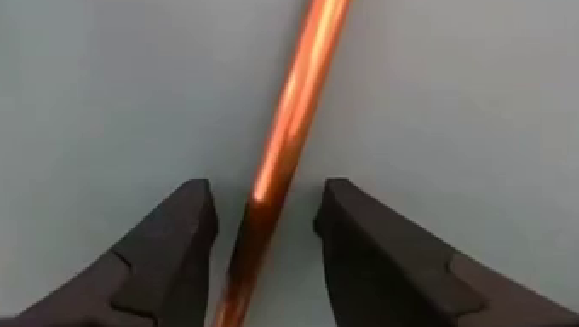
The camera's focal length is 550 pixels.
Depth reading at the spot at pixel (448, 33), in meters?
Approximately 0.107 m

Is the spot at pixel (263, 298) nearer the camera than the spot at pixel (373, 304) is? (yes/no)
No

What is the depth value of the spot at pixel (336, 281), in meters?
Approximately 0.100 m

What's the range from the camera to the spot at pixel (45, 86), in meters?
Approximately 0.098 m

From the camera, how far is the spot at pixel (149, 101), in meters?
Approximately 0.101 m

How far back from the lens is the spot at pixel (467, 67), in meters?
Approximately 0.108 m

